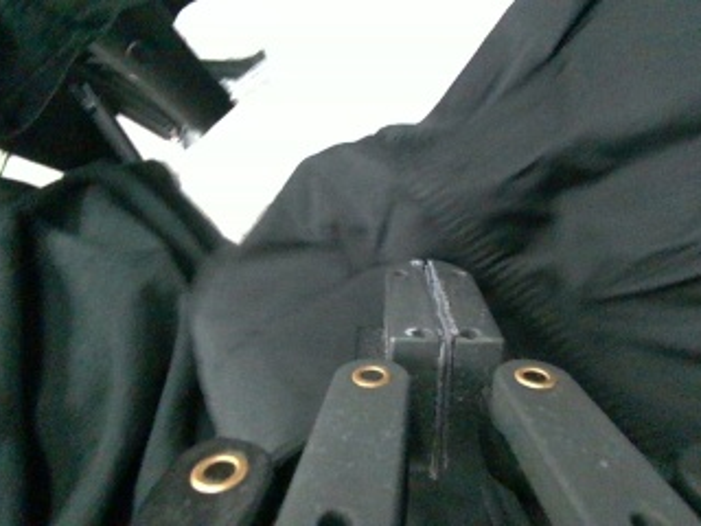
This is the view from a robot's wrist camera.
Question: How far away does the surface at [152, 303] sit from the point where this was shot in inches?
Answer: 10.1 in

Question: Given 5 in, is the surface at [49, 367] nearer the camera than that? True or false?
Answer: false

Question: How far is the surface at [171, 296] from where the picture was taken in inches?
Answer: 10.3 in

